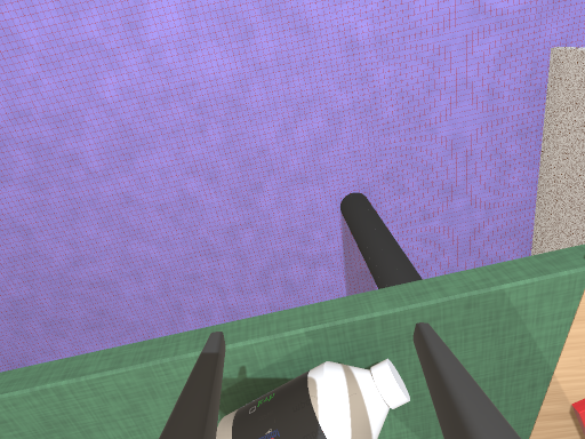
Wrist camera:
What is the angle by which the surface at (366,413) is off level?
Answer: 44°
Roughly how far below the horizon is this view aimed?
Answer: 64°
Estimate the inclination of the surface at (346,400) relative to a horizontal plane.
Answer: 64°
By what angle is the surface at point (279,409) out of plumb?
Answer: 7°
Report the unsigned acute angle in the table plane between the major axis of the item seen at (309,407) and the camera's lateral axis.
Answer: 33°
